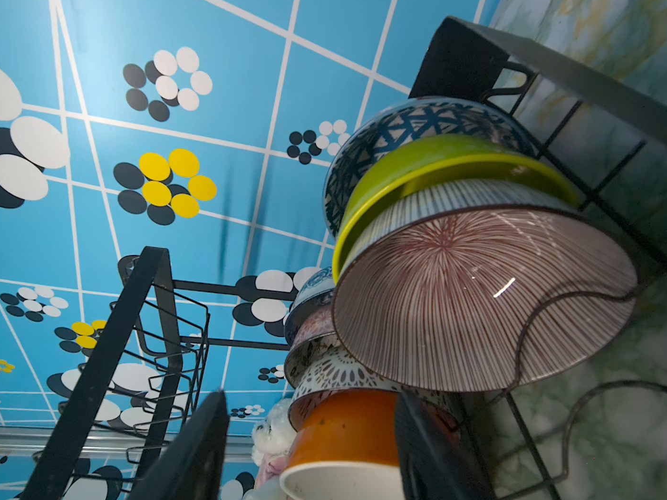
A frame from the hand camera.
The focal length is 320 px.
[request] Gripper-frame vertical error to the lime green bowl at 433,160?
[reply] Go 5.3 cm up.
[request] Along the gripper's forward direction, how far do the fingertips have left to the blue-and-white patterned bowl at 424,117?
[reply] Around 9.6 cm to go.
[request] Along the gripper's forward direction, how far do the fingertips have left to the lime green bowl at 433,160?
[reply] Around 6.2 cm to go.
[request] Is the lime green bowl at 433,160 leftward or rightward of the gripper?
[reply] Right, I think.
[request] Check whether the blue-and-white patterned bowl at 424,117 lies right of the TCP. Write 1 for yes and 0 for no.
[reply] 1
